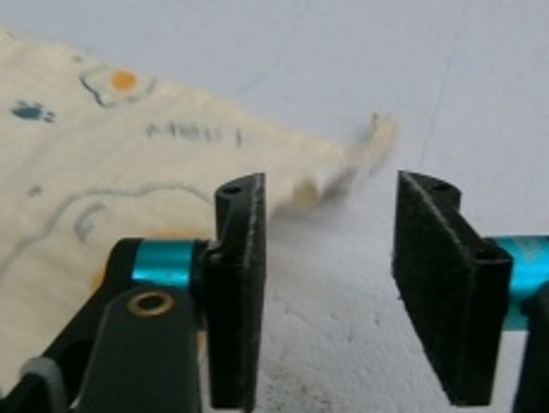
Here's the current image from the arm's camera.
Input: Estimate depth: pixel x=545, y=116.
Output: about 0.216 m
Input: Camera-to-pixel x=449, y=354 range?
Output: about 0.080 m
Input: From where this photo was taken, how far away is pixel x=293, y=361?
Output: about 0.151 m
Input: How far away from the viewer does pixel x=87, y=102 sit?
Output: about 0.205 m
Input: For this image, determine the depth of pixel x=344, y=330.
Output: about 0.157 m
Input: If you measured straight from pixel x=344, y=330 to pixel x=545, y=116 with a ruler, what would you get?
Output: about 0.132 m
